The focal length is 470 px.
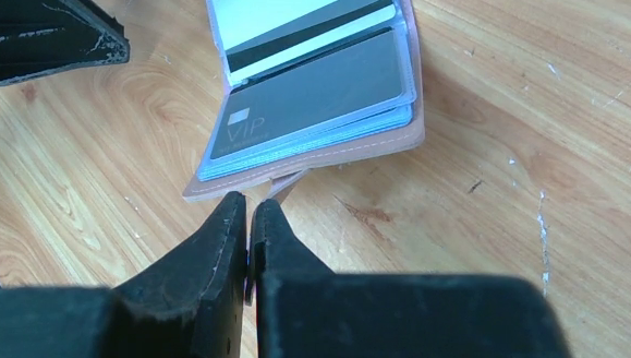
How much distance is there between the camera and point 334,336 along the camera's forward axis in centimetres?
3.2

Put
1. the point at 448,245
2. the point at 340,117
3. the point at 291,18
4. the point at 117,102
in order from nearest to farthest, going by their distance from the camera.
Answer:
the point at 340,117, the point at 448,245, the point at 291,18, the point at 117,102

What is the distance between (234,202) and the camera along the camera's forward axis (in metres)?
0.138

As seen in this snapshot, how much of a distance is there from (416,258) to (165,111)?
161 mm

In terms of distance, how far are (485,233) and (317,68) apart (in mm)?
99

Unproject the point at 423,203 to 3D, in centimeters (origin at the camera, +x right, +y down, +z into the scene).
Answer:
(4.6, 1.0, 20.9)

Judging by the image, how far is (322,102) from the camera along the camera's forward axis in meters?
0.190

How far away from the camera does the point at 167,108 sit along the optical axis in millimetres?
266

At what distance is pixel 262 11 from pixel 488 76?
11.2 centimetres

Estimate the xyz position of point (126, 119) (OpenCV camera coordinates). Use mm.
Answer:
(-117, -37, 278)

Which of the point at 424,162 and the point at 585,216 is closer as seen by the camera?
the point at 585,216

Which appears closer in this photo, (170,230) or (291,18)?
(291,18)

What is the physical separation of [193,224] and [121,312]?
0.224 m

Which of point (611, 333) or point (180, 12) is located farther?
point (180, 12)

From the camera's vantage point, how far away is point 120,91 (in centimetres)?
28.2

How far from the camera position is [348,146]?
6.74 inches

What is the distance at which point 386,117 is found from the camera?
0.557ft

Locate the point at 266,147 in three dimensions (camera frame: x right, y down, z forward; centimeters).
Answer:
(-2.0, -1.3, 18.7)

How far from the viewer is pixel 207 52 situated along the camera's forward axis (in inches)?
10.19

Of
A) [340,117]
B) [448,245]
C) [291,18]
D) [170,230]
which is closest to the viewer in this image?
[340,117]

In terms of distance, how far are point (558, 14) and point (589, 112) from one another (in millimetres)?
42

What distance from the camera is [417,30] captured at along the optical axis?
0.216 metres

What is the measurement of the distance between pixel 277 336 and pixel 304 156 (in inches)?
5.79
